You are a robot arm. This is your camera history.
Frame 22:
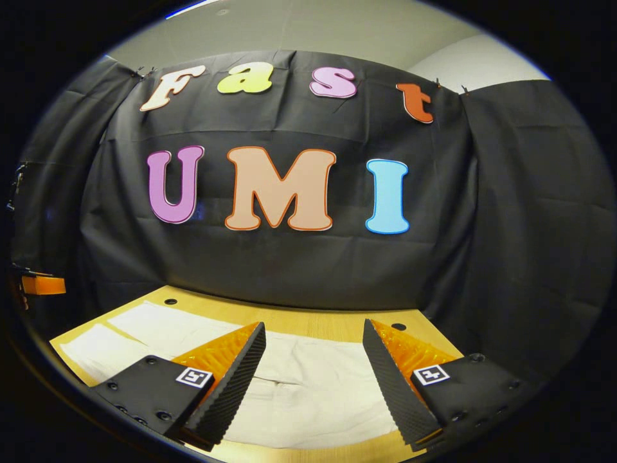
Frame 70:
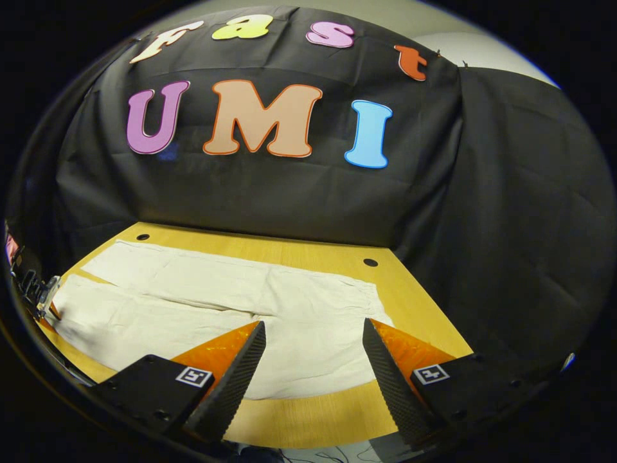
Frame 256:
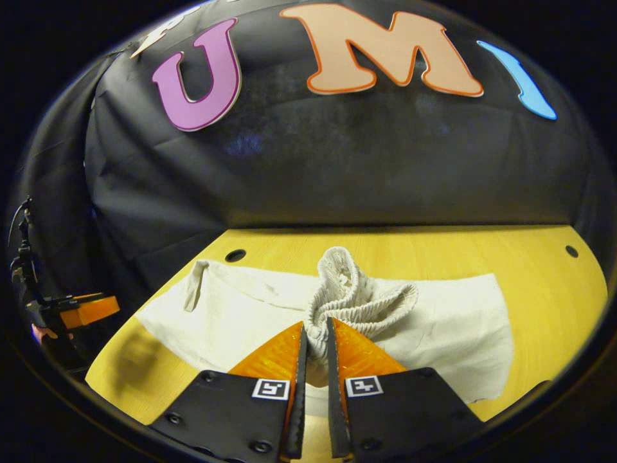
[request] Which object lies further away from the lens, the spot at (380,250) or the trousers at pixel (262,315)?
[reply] the spot at (380,250)
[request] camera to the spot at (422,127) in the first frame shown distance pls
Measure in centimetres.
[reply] 68.1 centimeters
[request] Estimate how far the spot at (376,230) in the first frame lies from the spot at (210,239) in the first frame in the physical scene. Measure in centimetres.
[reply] 58.3 centimeters
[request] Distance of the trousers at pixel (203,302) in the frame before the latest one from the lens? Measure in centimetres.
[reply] 37.7 centimeters
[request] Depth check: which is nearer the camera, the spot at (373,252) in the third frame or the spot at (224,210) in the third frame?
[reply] the spot at (373,252) in the third frame
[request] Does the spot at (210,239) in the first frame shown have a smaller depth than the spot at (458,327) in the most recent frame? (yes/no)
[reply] no
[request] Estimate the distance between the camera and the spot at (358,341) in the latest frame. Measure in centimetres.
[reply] 10.4 centimeters
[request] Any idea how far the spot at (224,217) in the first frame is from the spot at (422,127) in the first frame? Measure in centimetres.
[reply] 88.5 centimeters
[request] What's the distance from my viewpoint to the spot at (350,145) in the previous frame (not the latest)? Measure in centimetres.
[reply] 65.1 centimeters
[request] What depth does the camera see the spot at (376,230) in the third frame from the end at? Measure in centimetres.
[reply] 68.4 centimeters
